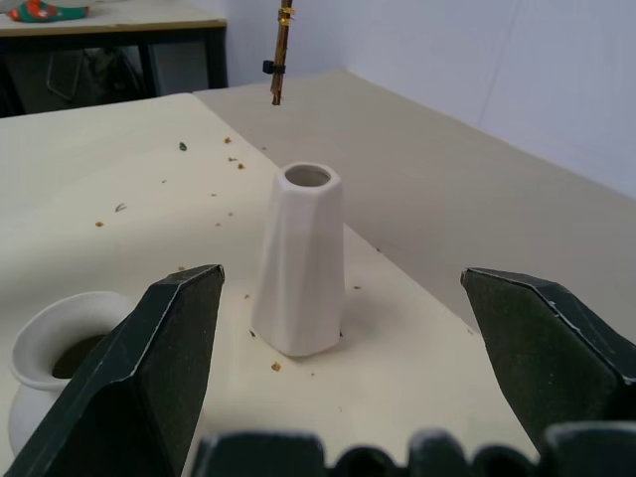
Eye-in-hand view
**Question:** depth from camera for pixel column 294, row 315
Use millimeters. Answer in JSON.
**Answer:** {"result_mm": 281}

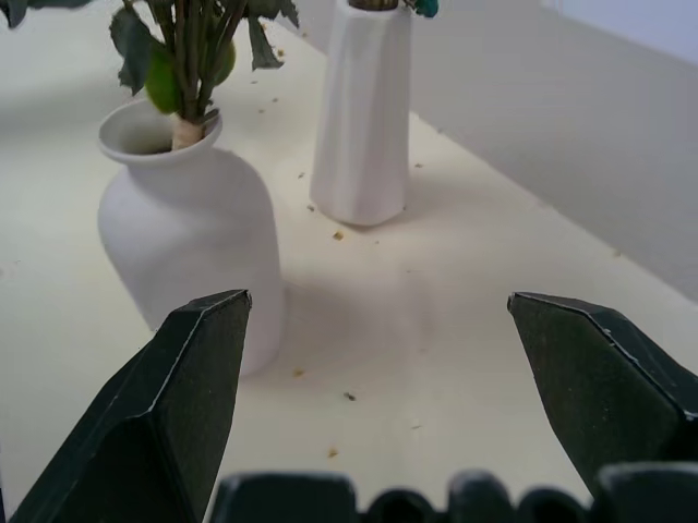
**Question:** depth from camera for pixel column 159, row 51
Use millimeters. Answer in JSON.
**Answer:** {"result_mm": 145}

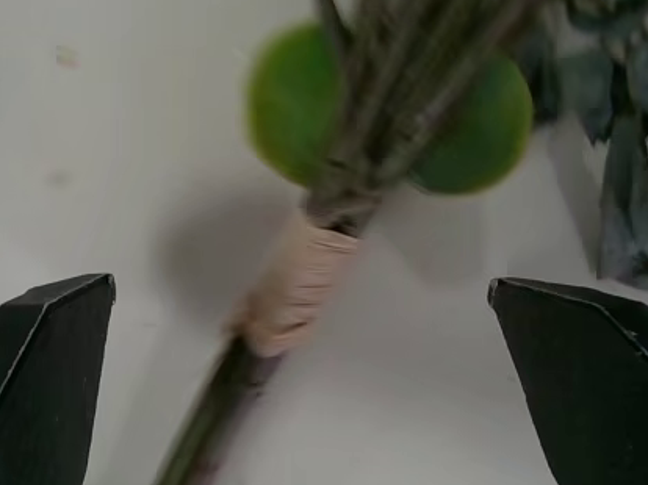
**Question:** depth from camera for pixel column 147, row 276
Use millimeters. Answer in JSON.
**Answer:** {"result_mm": 114}

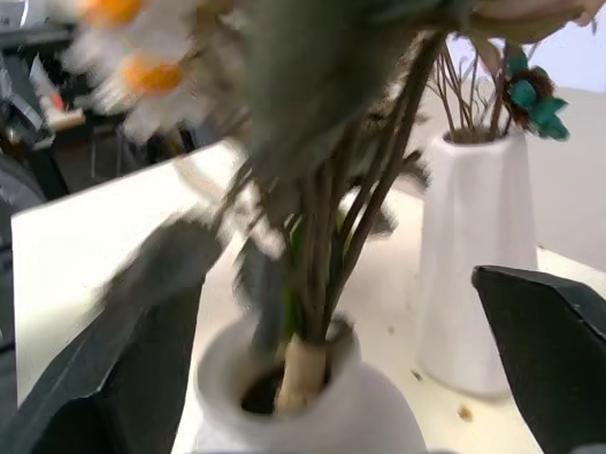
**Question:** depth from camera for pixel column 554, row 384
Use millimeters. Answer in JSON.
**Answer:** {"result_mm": 77}

